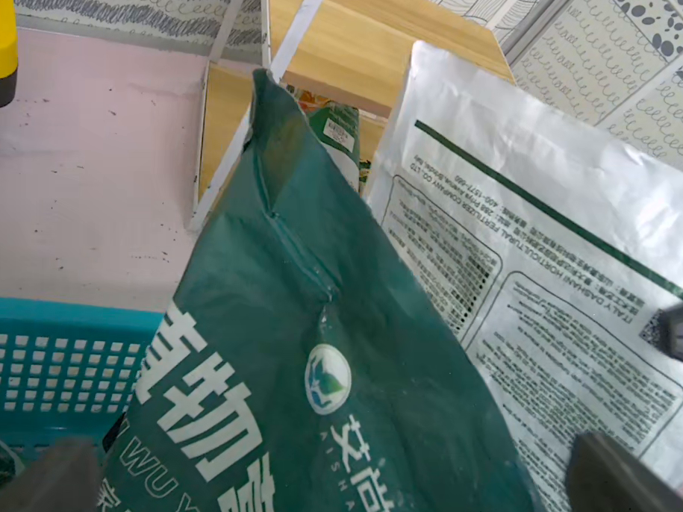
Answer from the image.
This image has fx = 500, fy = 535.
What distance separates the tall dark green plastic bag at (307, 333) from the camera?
roughly 16.2 centimetres
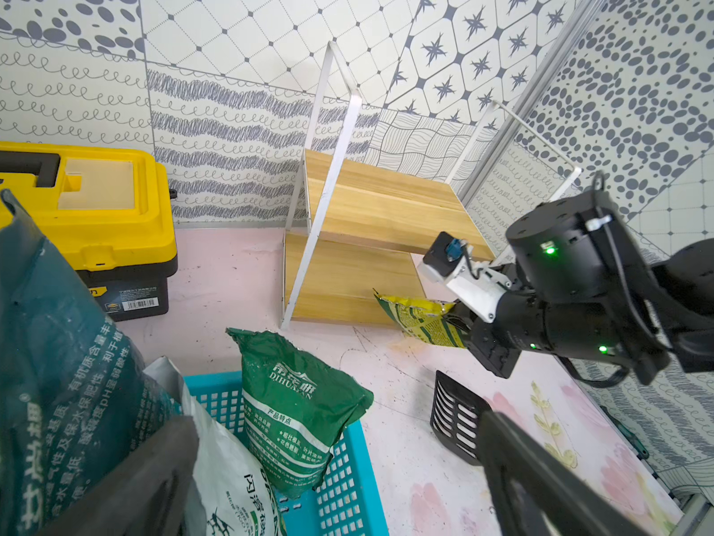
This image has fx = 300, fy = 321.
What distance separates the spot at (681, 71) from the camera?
roughly 55.6 centimetres
